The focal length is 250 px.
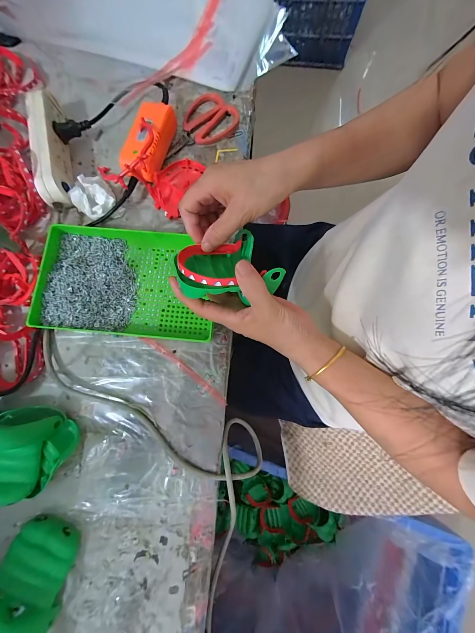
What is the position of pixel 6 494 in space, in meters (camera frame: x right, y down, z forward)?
(-0.267, 0.206, 0.284)

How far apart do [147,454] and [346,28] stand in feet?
5.87

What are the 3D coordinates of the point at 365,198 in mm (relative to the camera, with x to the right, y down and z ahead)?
(233, -215, 449)

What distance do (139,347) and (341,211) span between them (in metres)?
0.44

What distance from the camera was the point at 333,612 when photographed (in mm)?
659

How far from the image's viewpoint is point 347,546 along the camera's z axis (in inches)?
30.86

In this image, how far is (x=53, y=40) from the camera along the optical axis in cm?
44.9

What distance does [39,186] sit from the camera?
34.3 centimetres

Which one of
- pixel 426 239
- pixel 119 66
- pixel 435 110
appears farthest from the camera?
pixel 119 66

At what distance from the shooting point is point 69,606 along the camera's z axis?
0.29 metres

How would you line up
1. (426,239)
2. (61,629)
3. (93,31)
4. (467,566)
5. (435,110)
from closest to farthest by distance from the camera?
(426,239)
(435,110)
(61,629)
(467,566)
(93,31)

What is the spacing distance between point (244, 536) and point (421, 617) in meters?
0.46

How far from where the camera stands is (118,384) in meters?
0.34

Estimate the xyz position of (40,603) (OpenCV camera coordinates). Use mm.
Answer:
(-213, 311, 267)

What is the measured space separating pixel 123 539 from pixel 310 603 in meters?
0.72

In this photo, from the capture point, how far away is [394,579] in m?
0.61

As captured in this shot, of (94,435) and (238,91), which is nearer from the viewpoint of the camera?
(94,435)

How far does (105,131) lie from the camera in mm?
414

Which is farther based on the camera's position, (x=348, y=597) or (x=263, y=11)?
(x=348, y=597)

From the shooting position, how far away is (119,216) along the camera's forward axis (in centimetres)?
38.6

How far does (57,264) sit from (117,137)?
9.67 inches

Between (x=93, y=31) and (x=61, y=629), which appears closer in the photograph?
(x=61, y=629)

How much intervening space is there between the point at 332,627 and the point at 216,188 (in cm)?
103.5
